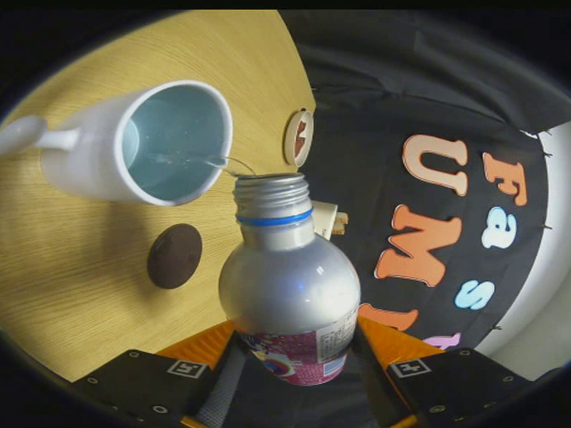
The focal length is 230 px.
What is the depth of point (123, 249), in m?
0.177
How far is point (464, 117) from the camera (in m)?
0.692
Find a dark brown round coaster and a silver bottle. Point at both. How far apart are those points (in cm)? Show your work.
Dark brown round coaster: at (174, 255), depth: about 27.4 cm
Silver bottle: at (287, 284), depth: about 8.9 cm
Difference in the image plane: about 15.7 cm
Depth difference = 27.4 - 8.9 = 18.5 cm
Total distance = sqrt(difference in the image plane^2 + depth difference^2) = sqrt(15.7^2 + 18.5^2) = 24.3 cm
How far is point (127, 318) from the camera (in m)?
0.193
